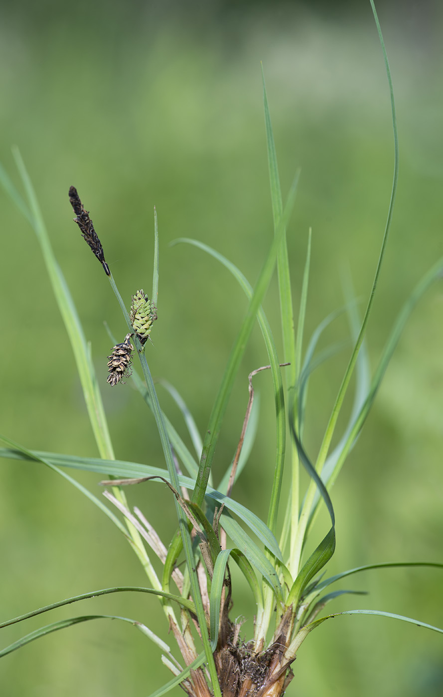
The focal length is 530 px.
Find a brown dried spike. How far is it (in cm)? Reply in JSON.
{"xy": [119, 361], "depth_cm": 11.6}
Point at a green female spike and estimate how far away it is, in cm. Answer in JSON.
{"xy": [142, 315], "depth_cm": 11.3}
